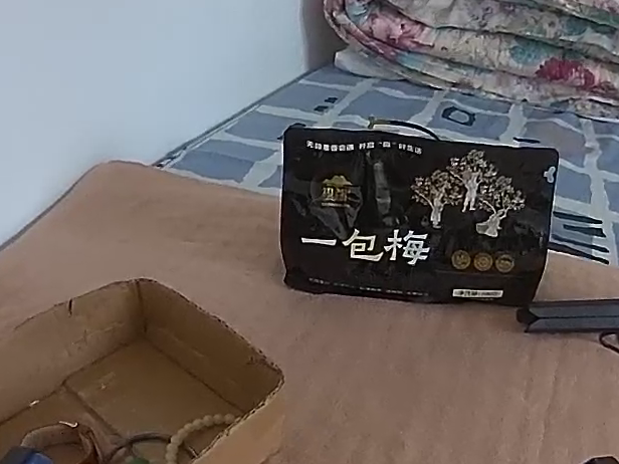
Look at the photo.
[request] Relative to the black snack bag @ (388,215), which way is the shallow cardboard box @ (120,361) in the photo: right or left?
[reply] Left.
[request] which way does the black snack bag @ (388,215) move in the image to get to the shallow cardboard box @ (120,361), up or down?
[reply] Down.
